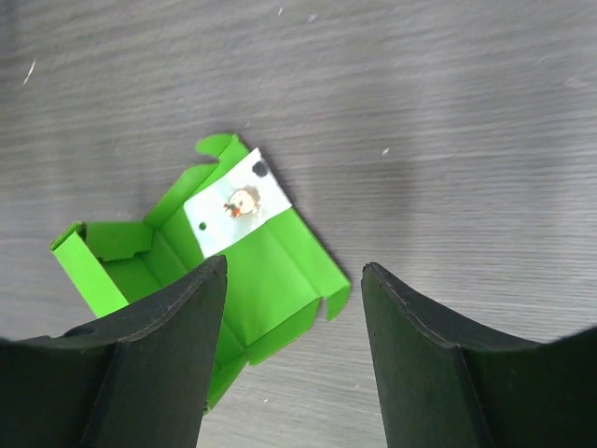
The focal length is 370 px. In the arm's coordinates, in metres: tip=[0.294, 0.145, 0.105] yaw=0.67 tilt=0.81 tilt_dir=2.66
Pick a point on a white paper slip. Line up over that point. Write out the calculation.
White paper slip: pixel (243, 200)
Where the gripper would land: (350, 232)
Error right in the image ≈ -0.071 m
Error up in the image ≈ 0.019 m
Image right, in the arm's axes = (cos(yaw), sin(yaw)) = (cos(0.67), sin(0.67)) = (0.784, 0.621)
Image up, in the arm's axes = (-sin(yaw), cos(yaw)) = (-0.621, 0.784)
Move = error right × image right + error up × image up = -0.071 × (0.784, 0.621) + 0.019 × (-0.621, 0.784) = (-0.067, -0.029) m
Target = tip + move = (0.294, 0.145) + (-0.067, -0.029) = (0.227, 0.116) m
Distance to move = √((-0.067)² + (-0.029)²) = 0.073 m
Lined up to begin with (within 0.02 m)? 0.073 ≥ 0.02, so no
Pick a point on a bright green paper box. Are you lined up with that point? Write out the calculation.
Bright green paper box: pixel (117, 263)
Where the gripper would land: (350, 232)
Error right in the image ≈ -0.140 m
Error up in the image ≈ -0.023 m
Image right, in the arm's axes = (cos(yaw), sin(yaw)) = (cos(0.67), sin(0.67)) = (0.784, 0.621)
Image up, in the arm's axes = (-sin(yaw), cos(yaw)) = (-0.621, 0.784)
Move = error right × image right + error up × image up = -0.140 × (0.784, 0.621) + (-0.023) × (-0.621, 0.784) = (-0.095, -0.105) m
Target = tip + move = (0.294, 0.145) + (-0.095, -0.105) = (0.199, 0.040) m
Distance to move = √((-0.095)² + (-0.105)²) = 0.142 m
Lined up (within 0.02 m)? 0.142 ≥ 0.02, so no
